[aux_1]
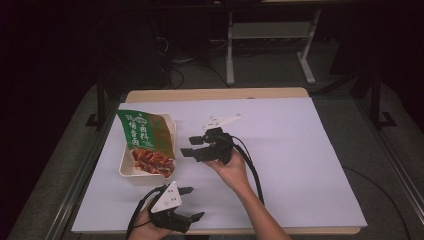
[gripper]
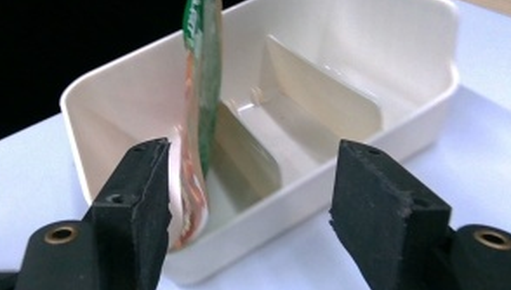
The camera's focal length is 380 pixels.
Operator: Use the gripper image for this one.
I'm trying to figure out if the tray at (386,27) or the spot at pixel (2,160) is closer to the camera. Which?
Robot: The tray at (386,27)
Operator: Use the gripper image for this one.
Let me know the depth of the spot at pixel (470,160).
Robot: 26.2 cm
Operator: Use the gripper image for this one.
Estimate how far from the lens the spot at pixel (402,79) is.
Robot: 29.7 cm
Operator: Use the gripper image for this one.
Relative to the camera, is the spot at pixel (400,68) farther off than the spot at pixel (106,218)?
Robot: Yes
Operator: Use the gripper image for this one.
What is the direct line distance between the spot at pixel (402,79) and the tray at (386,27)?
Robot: 4.1 cm
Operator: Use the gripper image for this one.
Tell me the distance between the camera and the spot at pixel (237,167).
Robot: 29.1 cm
